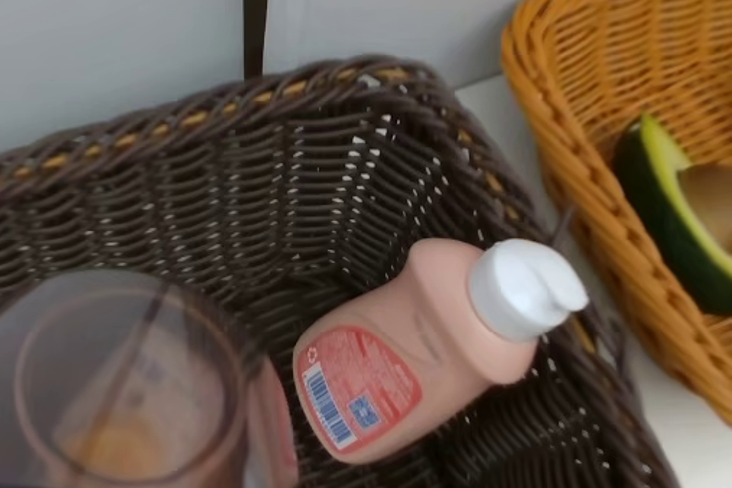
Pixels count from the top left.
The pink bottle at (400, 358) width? 5 cm
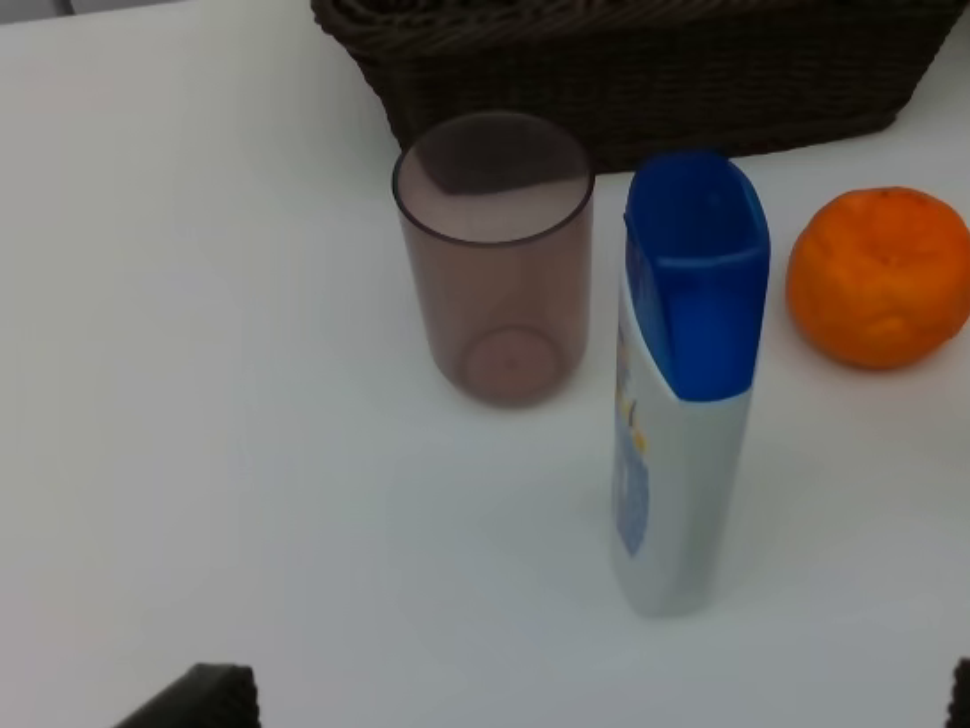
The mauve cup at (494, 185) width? 6 cm
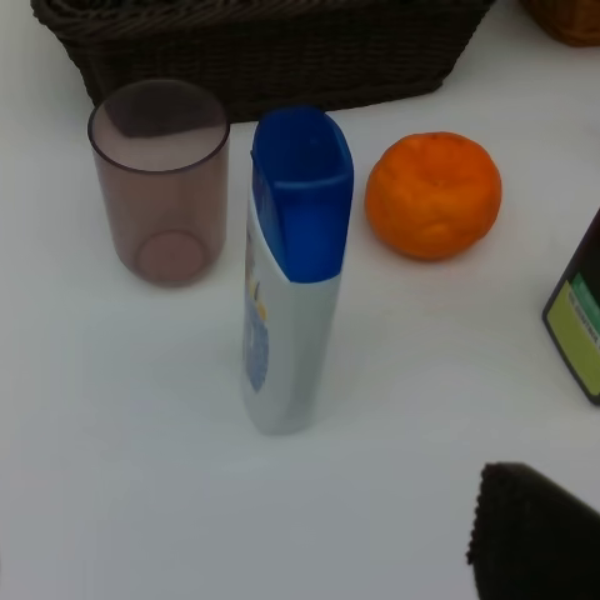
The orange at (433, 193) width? 7 cm
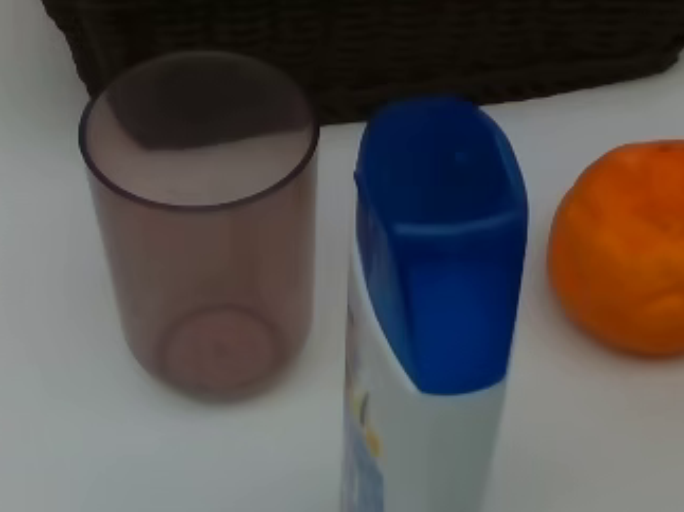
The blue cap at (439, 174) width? 4 cm
